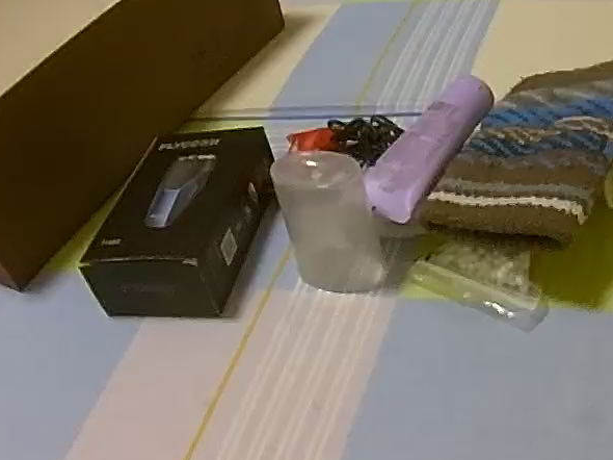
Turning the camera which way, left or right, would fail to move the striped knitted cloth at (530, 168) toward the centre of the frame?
left
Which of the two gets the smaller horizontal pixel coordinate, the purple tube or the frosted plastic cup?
the frosted plastic cup
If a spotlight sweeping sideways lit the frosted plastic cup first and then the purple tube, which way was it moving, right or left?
right
